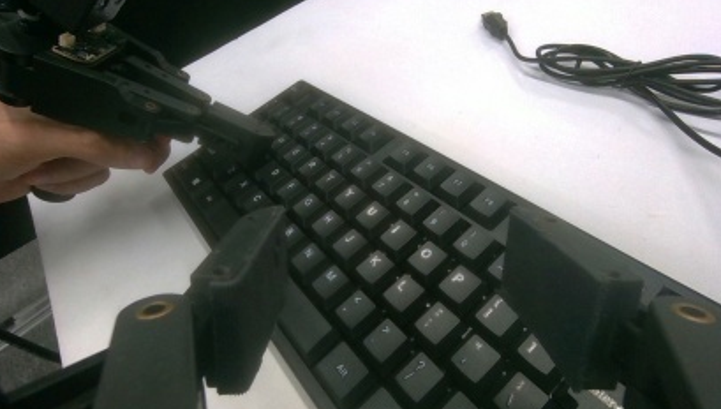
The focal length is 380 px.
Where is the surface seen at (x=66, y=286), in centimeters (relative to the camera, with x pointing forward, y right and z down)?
(24.0, -18.6, 5.2)

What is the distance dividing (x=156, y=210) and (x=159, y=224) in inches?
0.63

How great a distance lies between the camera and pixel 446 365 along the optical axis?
0.140 metres

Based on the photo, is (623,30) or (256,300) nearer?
(256,300)

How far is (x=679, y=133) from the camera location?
0.687 ft

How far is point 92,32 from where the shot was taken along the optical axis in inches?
8.30

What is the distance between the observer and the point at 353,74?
33.2 cm

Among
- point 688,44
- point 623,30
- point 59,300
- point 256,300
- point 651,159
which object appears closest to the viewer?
point 256,300

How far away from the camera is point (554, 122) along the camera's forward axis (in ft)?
0.777

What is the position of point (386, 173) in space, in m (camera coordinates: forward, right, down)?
(0.214, 0.015, -0.017)

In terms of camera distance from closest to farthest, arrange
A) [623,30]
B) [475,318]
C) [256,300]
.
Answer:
[256,300]
[475,318]
[623,30]

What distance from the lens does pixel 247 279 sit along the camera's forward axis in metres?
0.072

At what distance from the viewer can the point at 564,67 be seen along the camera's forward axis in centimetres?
25.5

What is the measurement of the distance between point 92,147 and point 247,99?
0.157 m

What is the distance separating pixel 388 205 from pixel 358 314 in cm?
6.2

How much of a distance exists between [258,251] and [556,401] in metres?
0.110

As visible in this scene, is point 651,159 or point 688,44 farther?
point 688,44

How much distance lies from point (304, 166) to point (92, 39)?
5.22 inches

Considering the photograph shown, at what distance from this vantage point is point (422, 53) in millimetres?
329

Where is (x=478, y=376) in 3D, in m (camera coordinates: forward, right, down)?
(0.133, 0.041, 0.060)

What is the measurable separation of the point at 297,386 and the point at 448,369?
6.8 cm

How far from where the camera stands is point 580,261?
2.79 inches
